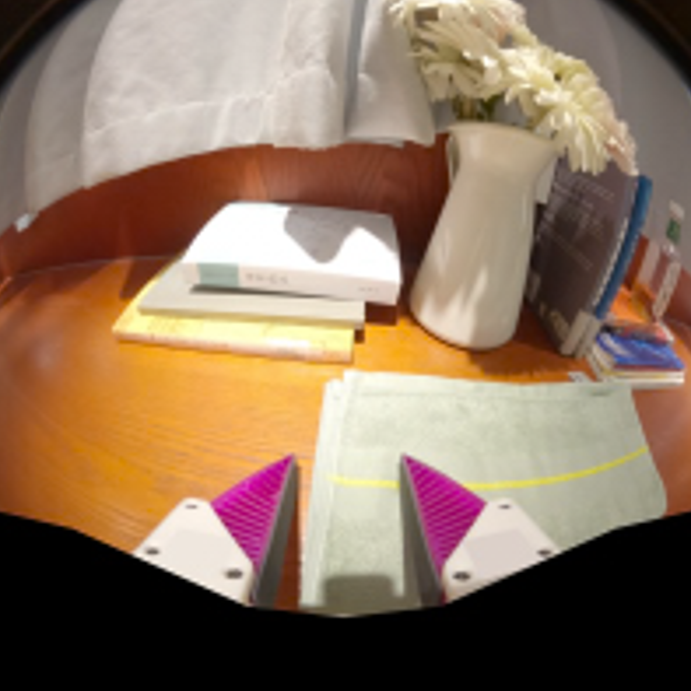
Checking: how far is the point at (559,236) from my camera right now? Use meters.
0.292 meters
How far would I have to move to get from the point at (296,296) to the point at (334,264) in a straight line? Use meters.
0.049 meters
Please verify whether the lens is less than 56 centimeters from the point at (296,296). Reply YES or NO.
YES
